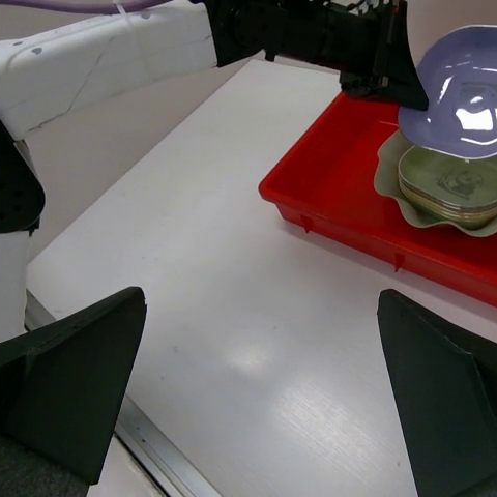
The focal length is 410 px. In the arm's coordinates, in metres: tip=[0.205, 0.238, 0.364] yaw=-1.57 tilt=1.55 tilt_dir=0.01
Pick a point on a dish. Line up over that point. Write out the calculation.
Dish: pixel (488, 77)
Where the gripper would land: (370, 469)
Gap right in the image ≈ 0.197 m
Gap up in the image ≈ 0.347 m
Image right, in the arm's axes = (cos(yaw), sin(yaw)) = (cos(-1.57), sin(-1.57)) = (0.001, -1.000)
Image up, in the arm's axes = (-sin(yaw), cos(yaw)) = (1.000, 0.001)
Move = gap right × image right + gap up × image up = 0.197 × (0.001, -1.000) + 0.347 × (1.000, 0.001) = (0.347, -0.197) m
Goal = tip + move = (0.205, 0.238) + (0.347, -0.197) = (0.552, 0.041) m
Length of the move = √(0.347² + (-0.197)²) = 0.399 m
Lined up to begin with (within 0.02 m)? 0.399 ≥ 0.02, so no
